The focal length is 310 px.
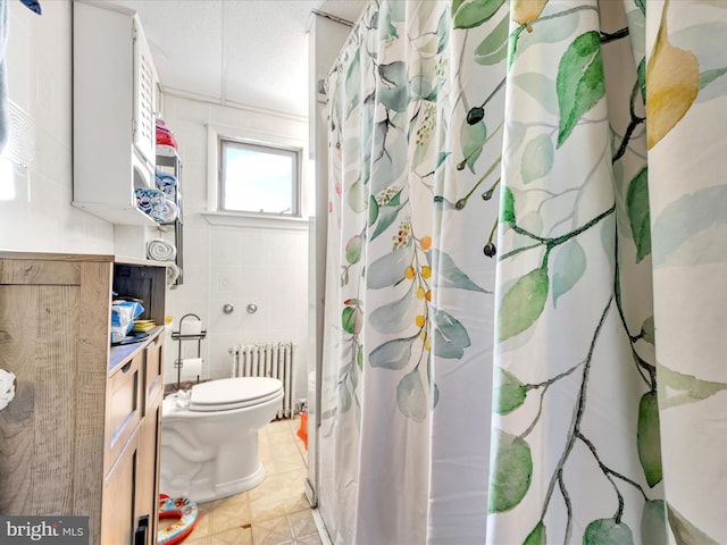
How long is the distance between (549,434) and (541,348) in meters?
0.10

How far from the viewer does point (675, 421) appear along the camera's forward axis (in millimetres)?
284

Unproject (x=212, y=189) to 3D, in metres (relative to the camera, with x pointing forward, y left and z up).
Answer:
(2.13, 1.03, 0.57)

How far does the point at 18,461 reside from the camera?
0.46 metres

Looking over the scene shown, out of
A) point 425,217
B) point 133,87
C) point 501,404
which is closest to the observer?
point 501,404

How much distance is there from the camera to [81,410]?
0.48 meters

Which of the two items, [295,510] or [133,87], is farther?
[295,510]

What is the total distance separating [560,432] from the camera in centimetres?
37

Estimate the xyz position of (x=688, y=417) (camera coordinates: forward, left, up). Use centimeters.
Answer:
(28, -29, -13)

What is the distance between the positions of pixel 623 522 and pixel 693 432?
0.17 metres

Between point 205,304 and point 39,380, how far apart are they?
1736 millimetres

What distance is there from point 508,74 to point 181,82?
219 centimetres

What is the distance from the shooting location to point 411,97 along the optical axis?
750 millimetres

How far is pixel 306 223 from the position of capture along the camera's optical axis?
2398 millimetres

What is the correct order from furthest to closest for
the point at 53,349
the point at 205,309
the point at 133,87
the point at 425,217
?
1. the point at 205,309
2. the point at 133,87
3. the point at 425,217
4. the point at 53,349

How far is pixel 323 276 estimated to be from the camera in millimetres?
1432

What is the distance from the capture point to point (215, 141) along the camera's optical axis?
2143 millimetres

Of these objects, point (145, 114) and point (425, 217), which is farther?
point (145, 114)

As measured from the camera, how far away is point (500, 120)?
560 mm

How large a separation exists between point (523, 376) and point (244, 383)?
5.25 feet

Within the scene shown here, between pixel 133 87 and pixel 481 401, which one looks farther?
pixel 133 87

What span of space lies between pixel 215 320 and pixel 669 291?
7.45 feet

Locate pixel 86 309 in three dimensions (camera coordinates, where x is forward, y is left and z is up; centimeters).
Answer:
(48, 43, -6)
